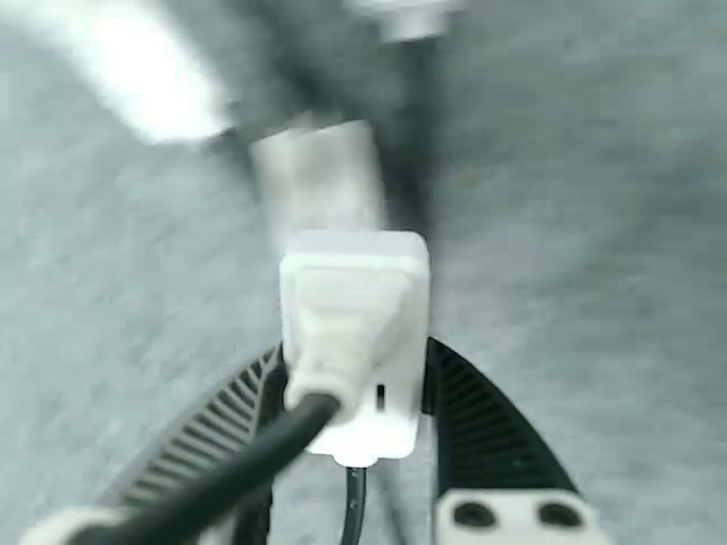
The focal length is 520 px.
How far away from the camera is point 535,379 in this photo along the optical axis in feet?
0.564

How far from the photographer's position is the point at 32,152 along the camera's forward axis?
0.646ft

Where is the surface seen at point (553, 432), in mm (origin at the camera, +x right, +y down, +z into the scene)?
(68, 55, 176)

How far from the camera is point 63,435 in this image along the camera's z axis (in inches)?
8.99

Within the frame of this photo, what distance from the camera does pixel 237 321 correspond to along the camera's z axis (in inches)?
7.62

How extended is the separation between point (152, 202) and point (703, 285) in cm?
18.4

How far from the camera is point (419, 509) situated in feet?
0.645

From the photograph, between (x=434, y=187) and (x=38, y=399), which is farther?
(x=38, y=399)

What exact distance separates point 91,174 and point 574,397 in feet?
0.617

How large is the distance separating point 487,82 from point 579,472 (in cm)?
13.3

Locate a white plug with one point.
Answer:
[361,323]

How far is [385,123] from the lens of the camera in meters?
0.160

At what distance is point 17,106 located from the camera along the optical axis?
193mm

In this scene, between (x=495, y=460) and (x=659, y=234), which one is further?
(x=659, y=234)

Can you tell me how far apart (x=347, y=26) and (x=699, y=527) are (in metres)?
0.200

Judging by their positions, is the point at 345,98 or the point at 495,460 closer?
the point at 495,460

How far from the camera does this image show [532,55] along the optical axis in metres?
0.147

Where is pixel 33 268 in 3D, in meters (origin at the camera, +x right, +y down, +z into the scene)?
(-0.127, 0.000, 0.207)
